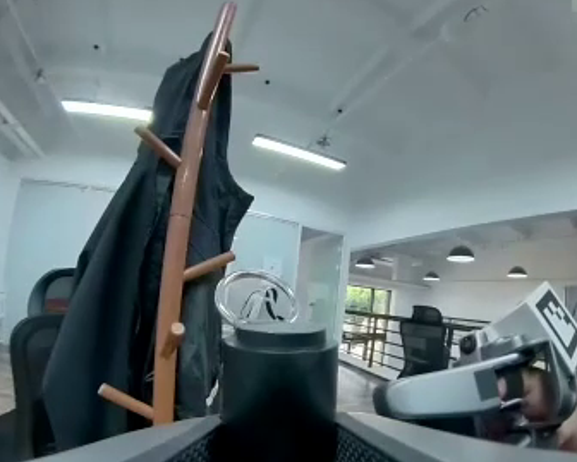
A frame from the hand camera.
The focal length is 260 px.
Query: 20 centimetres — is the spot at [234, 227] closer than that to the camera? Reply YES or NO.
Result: NO
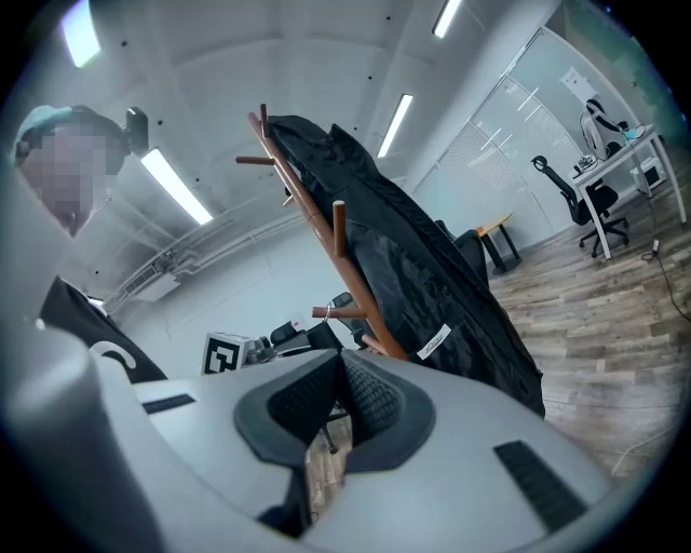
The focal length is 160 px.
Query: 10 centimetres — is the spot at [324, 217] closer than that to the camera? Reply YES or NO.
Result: NO
